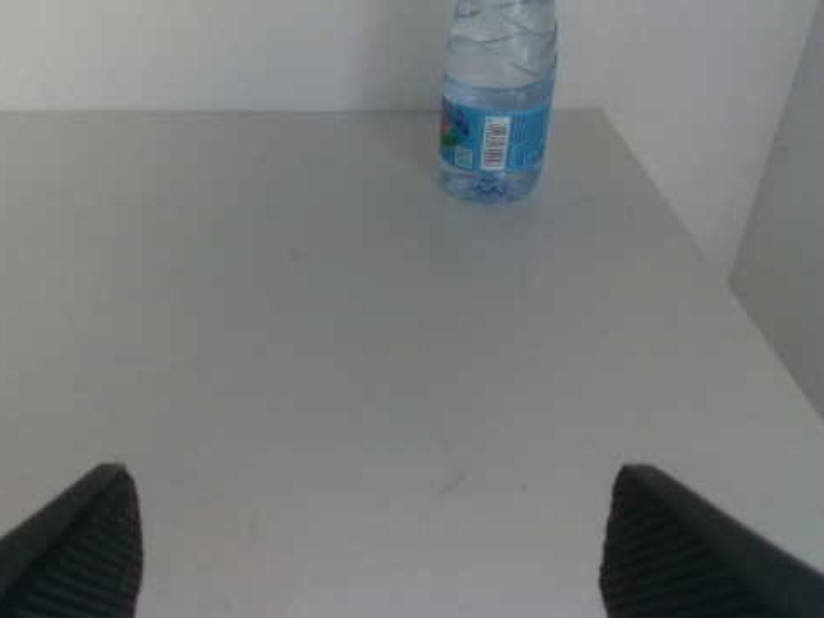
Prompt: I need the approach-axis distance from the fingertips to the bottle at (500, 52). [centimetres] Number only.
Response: 35.1

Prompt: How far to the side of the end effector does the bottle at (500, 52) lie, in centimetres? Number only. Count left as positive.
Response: -8.3

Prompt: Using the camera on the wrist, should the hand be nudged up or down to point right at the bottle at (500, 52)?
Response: up

